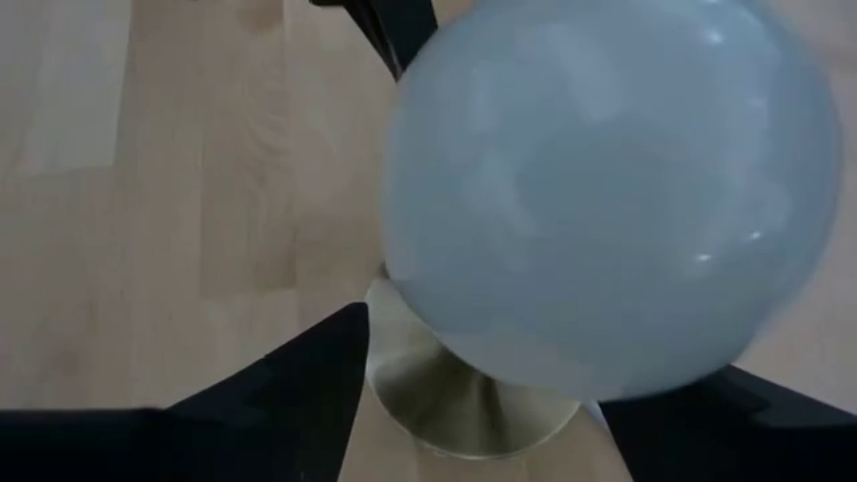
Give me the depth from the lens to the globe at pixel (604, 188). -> The camera is separated from the globe at pixel (604, 188) by 0.058m.
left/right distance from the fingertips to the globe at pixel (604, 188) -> Lining my fingers up with the globe at pixel (604, 188) takes a sideways move of 0.013m to the right.
